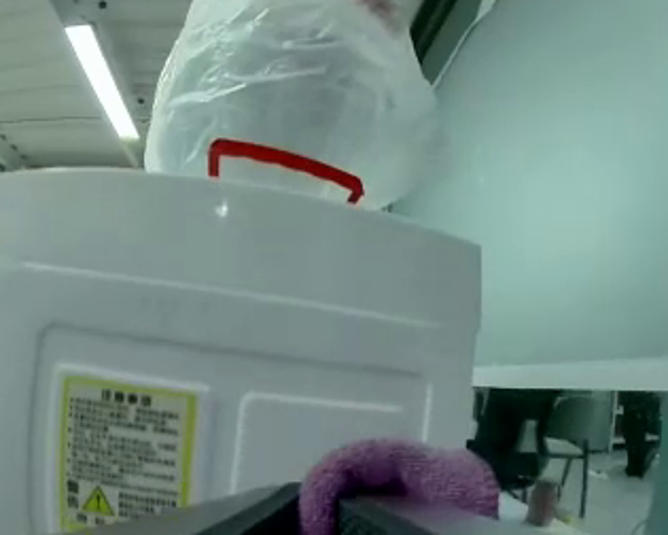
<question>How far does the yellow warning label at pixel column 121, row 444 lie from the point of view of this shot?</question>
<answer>10.3 cm.</answer>
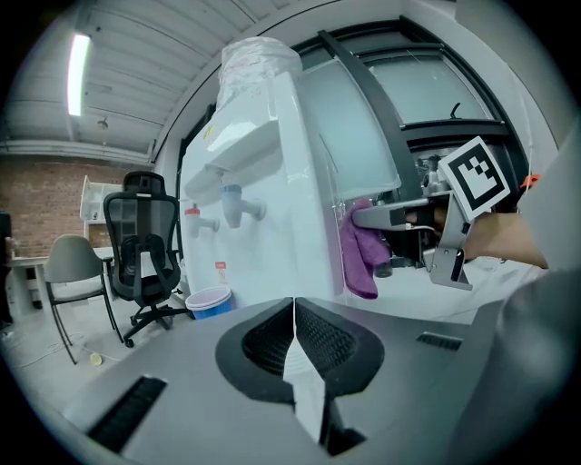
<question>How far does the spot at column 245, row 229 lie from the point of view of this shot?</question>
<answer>19.5 cm.</answer>
